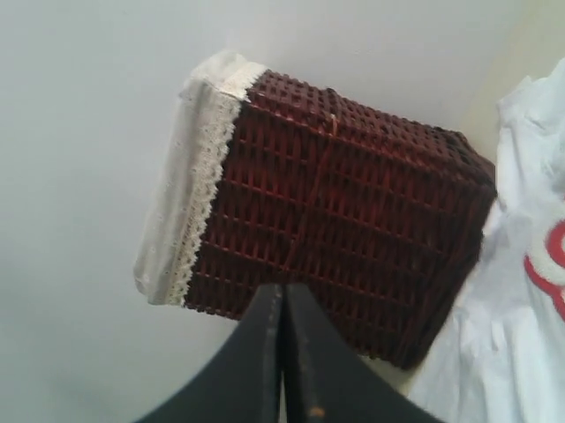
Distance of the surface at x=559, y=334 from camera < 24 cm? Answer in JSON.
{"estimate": false}

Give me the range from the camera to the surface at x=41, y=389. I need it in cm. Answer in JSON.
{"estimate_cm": 98.5}

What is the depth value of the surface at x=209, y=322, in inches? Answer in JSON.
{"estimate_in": 34.1}

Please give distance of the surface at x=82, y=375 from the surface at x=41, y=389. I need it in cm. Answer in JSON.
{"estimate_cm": 12.2}

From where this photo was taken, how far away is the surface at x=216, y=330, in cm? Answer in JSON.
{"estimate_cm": 87.5}

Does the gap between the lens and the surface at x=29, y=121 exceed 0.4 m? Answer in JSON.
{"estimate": true}

